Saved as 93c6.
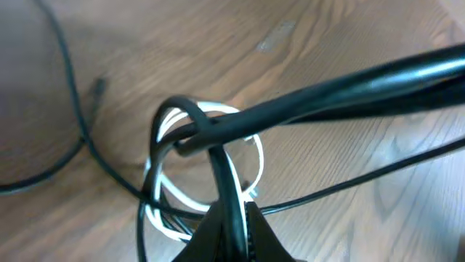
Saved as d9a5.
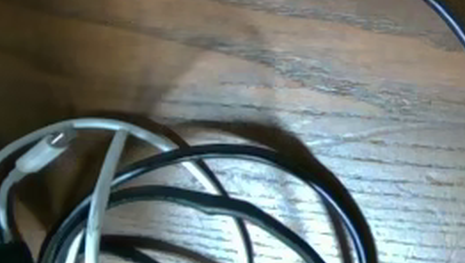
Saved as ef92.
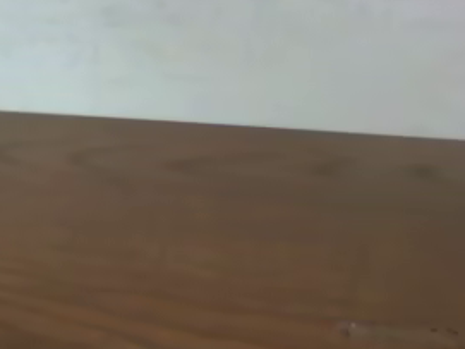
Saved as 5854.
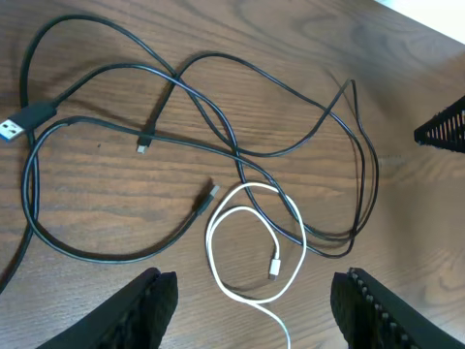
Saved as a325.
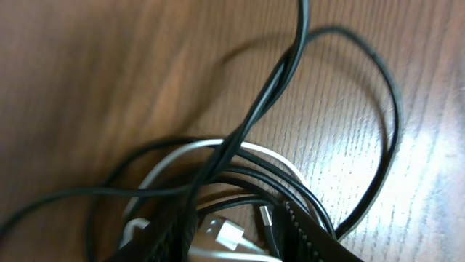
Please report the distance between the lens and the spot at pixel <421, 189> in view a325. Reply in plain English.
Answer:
The scene depth at the spot at pixel <421, 189> in view a325 is 15.6 cm.
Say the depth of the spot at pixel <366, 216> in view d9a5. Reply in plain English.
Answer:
In camera coordinates, the spot at pixel <366, 216> in view d9a5 has a depth of 17.8 cm.
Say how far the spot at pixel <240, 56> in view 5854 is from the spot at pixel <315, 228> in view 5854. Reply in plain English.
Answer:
The 3D distance between the spot at pixel <240, 56> in view 5854 and the spot at pixel <315, 228> in view 5854 comes to 23.7 cm.
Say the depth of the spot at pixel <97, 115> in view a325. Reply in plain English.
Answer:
Judging by eye, the spot at pixel <97, 115> in view a325 is 15.6 cm from the camera.
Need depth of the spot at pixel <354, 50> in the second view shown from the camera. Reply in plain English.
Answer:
The spot at pixel <354, 50> in the second view shown sits 16.4 cm from the camera.
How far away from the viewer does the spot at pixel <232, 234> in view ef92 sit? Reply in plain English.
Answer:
The spot at pixel <232, 234> in view ef92 is at a depth of 43.5 cm.
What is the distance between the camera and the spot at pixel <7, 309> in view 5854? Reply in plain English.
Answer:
From where the picture was taken, the spot at pixel <7, 309> in view 5854 is about 23.5 cm away.
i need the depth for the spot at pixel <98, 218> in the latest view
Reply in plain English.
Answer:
The spot at pixel <98, 218> in the latest view lies at roughly 15.4 cm from the camera.
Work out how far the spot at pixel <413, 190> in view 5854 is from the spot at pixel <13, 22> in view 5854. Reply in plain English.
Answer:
The direct distance between the spot at pixel <413, 190> in view 5854 and the spot at pixel <13, 22> in view 5854 works out to 60.4 cm.
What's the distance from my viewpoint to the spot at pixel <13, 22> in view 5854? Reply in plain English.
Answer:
The depth of the spot at pixel <13, 22> in view 5854 is 26.3 cm.
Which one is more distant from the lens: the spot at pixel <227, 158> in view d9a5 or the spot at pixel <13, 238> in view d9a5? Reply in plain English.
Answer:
Ranking the spot at pixel <227, 158> in view d9a5 and the spot at pixel <13, 238> in view d9a5 by depth, the farther comes out as the spot at pixel <13, 238> in view d9a5.
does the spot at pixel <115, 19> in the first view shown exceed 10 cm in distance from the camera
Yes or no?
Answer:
yes
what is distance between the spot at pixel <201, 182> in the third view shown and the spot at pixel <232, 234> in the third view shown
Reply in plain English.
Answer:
In the real scene, the spot at pixel <201, 182> in the third view shown and the spot at pixel <232, 234> in the third view shown are separated by 8.7 cm, point to point.
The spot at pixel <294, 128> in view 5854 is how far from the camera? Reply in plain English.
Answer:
The z-distance from the camera to the spot at pixel <294, 128> in view 5854 is 41.4 cm.
